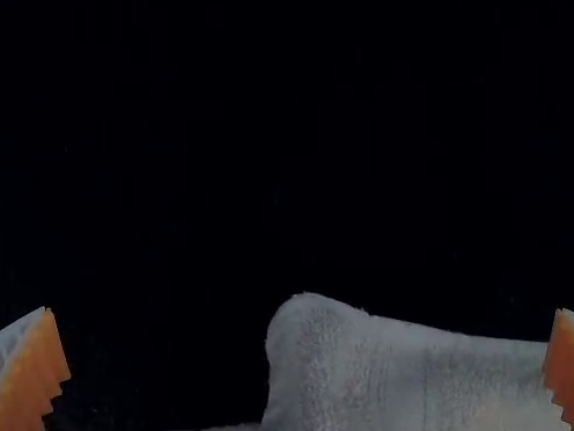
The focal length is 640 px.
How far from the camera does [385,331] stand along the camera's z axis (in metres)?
0.242

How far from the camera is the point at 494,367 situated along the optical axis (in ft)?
0.799

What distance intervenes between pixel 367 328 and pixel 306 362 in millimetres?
29

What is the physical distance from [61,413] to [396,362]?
136 millimetres

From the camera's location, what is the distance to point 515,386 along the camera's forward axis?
0.784ft

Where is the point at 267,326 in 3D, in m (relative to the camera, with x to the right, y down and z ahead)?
(-0.008, 0.043, 0.248)

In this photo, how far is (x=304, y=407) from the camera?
219mm

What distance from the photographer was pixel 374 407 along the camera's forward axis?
0.226 m

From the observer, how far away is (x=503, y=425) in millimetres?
236

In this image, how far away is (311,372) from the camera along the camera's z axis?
226 mm

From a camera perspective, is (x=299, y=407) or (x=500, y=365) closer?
(x=299, y=407)

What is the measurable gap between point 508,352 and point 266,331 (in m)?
0.099

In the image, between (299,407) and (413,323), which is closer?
(299,407)

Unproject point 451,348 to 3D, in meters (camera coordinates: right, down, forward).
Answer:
(0.066, 0.053, 0.244)

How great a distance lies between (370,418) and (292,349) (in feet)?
0.129

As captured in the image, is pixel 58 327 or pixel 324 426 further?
pixel 58 327

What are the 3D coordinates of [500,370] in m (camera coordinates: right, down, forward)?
(0.087, 0.063, 0.243)

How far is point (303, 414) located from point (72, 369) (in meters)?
0.095

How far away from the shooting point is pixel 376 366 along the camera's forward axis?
23.4 cm

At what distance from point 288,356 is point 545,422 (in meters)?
0.111

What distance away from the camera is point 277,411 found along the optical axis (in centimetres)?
22.0
